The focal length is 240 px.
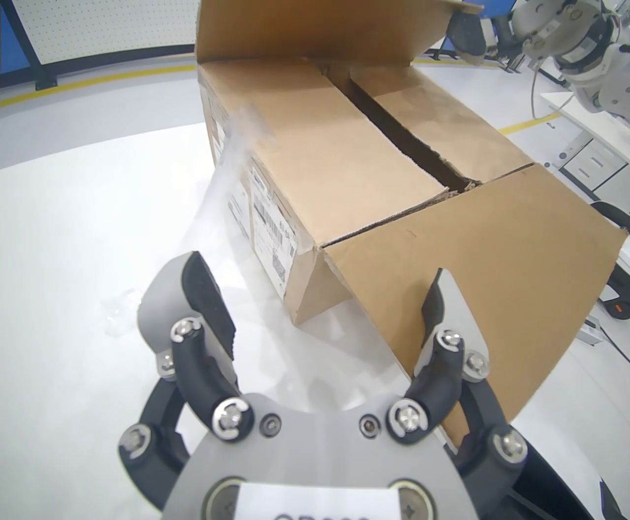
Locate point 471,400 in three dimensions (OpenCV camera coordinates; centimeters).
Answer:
(4.9, 4.6, 7.4)

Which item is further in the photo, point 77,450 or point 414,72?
point 414,72

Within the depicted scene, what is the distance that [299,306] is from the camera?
21.7 centimetres

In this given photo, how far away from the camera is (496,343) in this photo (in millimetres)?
118

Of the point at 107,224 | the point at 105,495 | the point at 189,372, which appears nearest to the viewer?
the point at 189,372

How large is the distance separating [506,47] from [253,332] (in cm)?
40.8

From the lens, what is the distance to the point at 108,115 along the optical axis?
135.0cm

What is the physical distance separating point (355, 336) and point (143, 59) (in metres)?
2.651

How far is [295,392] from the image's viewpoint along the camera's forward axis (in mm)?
235

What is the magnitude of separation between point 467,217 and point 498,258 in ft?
0.117

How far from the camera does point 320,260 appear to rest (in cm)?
15.1

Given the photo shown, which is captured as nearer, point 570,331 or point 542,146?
point 570,331

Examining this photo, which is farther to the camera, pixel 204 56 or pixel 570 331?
pixel 204 56

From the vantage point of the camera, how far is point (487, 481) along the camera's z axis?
0.174 ft

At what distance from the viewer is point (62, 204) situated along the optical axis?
289 mm

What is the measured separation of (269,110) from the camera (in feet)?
0.634

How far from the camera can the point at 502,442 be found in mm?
60

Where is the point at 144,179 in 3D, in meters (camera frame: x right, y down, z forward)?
(-0.259, -0.118, 0.333)

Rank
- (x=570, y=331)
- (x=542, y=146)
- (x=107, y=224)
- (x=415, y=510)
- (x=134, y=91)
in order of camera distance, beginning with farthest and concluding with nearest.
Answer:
(x=542, y=146)
(x=134, y=91)
(x=107, y=224)
(x=570, y=331)
(x=415, y=510)

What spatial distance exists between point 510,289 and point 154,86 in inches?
91.21

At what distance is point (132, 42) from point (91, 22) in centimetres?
26.2

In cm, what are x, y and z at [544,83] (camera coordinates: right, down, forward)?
(404.2, -319.3, 377.8)

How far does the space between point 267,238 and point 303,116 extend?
0.109 meters
